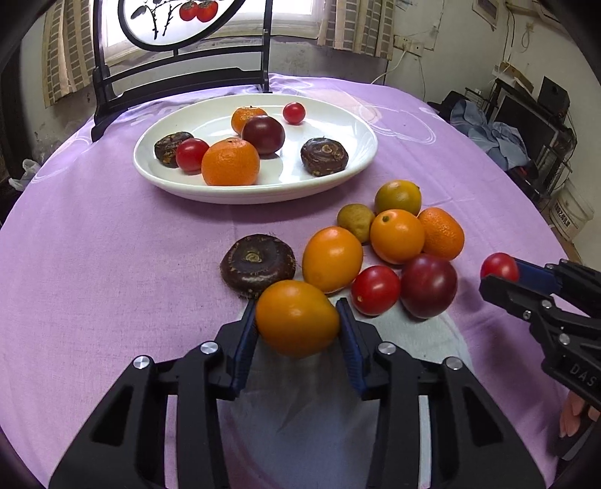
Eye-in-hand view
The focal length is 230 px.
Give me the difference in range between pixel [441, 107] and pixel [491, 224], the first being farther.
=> approximately 26.1 in
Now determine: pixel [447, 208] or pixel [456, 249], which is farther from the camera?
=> pixel [447, 208]
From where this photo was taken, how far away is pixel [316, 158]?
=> approximately 7.2 in
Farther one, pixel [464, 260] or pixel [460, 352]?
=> pixel [464, 260]
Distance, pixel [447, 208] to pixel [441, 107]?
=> approximately 43.9 in
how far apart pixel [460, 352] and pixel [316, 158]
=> approximately 7.3 in
